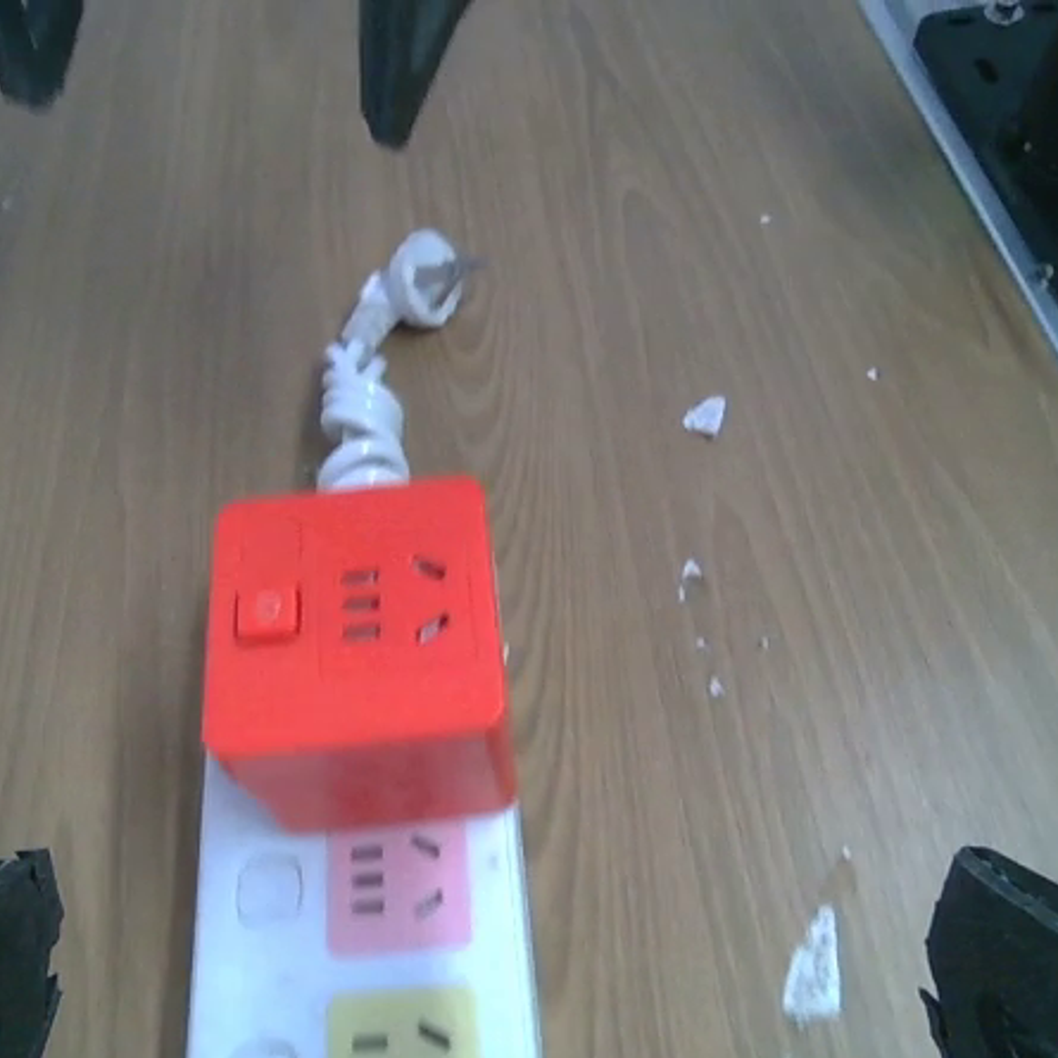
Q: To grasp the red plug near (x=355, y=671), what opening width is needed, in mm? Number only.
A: 58
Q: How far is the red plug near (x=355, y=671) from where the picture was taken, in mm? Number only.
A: 182
